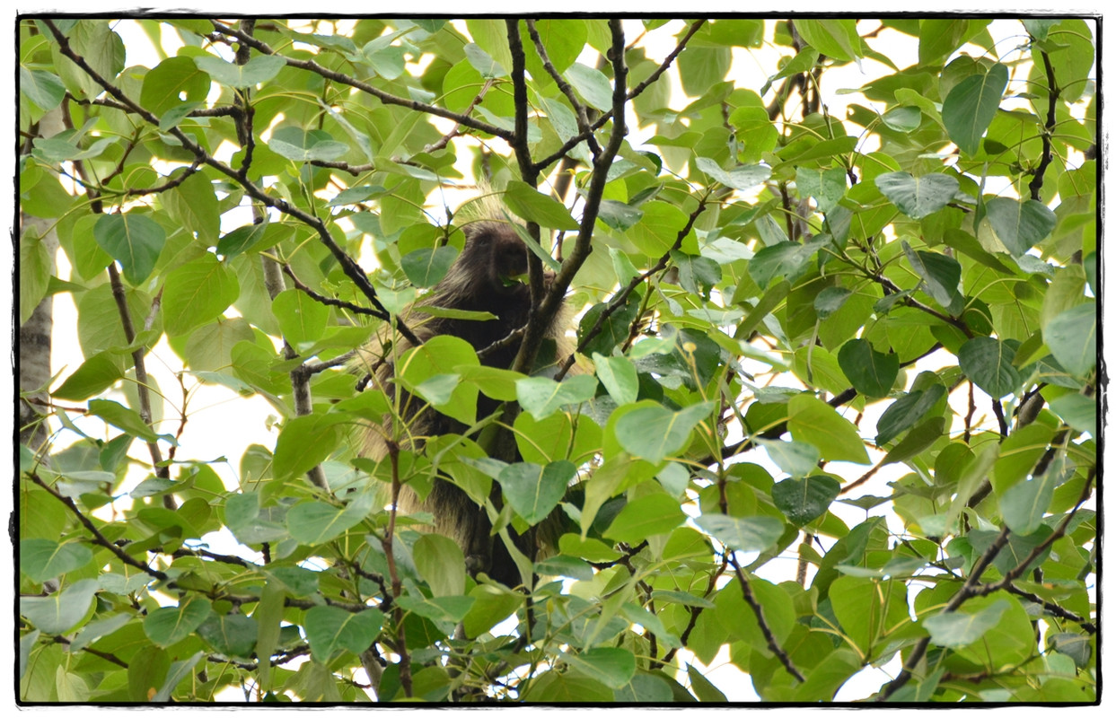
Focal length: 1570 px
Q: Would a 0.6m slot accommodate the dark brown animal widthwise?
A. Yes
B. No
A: A.
